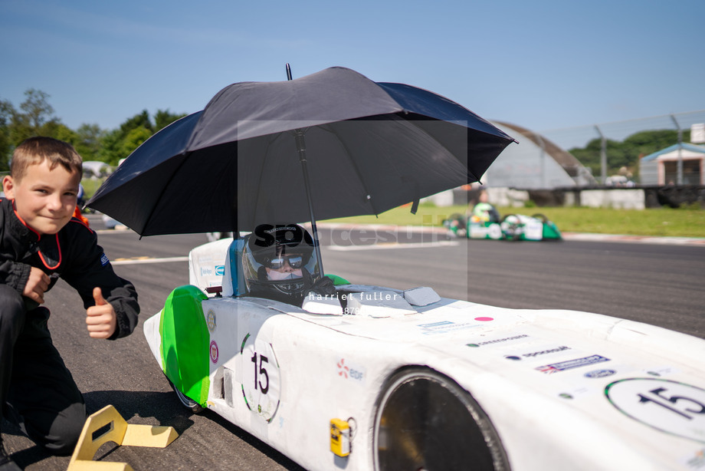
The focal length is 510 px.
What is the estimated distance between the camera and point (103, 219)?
25438 mm

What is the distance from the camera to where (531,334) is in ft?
7.84

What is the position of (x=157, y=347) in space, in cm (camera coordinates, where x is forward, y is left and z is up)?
(354, 136, -78)

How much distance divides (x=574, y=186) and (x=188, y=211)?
73.4 feet

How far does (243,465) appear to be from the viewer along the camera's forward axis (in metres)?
2.61

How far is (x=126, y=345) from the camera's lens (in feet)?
15.7

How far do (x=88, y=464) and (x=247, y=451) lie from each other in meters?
0.77

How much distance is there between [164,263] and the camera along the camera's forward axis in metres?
10.3

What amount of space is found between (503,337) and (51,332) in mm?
4742

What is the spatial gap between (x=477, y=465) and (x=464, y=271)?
7.78 m

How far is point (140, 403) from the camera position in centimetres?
346

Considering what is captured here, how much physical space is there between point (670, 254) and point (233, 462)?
1112 cm

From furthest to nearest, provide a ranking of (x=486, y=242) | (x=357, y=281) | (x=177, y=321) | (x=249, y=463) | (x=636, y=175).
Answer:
(x=636, y=175) > (x=486, y=242) > (x=357, y=281) > (x=177, y=321) > (x=249, y=463)

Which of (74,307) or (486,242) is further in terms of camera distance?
(486,242)

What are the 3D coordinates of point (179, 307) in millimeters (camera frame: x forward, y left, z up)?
(3312, 1127, -467)

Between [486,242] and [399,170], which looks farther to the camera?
[486,242]

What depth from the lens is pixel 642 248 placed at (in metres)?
12.1

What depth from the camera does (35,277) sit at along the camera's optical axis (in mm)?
2352

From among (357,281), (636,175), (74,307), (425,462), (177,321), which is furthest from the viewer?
(636,175)

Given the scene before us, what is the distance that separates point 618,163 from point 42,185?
2279 centimetres

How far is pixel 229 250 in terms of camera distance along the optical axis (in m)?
3.60

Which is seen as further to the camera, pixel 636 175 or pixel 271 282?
pixel 636 175

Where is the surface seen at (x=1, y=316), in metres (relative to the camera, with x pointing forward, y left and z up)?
(2.16, 1.50, -0.34)
